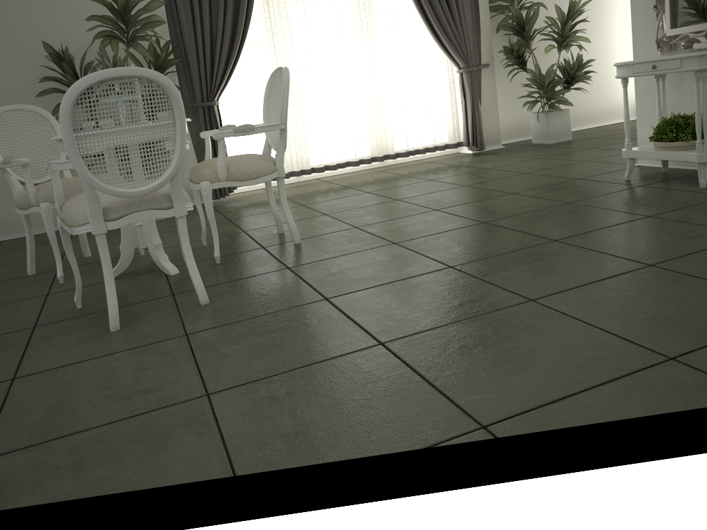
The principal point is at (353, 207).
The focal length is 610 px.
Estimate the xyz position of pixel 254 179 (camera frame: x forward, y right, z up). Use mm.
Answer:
(3496, -568, 159)

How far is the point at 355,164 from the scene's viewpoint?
20.9 feet

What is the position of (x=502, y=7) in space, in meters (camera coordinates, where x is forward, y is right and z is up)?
(6.94, 1.69, 2.28)

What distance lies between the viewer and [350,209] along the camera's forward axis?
456cm

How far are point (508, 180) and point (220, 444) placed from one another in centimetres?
375

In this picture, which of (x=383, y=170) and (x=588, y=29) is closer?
(x=383, y=170)

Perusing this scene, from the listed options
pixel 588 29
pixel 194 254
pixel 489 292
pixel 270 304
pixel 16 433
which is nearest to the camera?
pixel 16 433

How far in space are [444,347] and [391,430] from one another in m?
0.49

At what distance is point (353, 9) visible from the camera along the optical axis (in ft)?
20.5

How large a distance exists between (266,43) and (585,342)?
479cm

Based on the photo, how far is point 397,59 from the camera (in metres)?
6.41

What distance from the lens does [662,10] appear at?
423cm

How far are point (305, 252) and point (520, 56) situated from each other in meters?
4.49

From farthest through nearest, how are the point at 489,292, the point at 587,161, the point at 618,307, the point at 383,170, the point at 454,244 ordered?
1. the point at 383,170
2. the point at 587,161
3. the point at 454,244
4. the point at 489,292
5. the point at 618,307

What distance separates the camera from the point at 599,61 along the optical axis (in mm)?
7851

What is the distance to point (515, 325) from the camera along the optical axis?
2058mm

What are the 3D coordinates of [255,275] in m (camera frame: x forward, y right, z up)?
(3.11, -0.50, -0.35)

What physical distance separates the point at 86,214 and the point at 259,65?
11.9ft

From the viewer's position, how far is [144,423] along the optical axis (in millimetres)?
1737

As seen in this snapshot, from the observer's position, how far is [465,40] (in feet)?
21.2

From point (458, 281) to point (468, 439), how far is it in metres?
1.18

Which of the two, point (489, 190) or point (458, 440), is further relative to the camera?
point (489, 190)

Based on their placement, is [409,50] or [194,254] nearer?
[194,254]
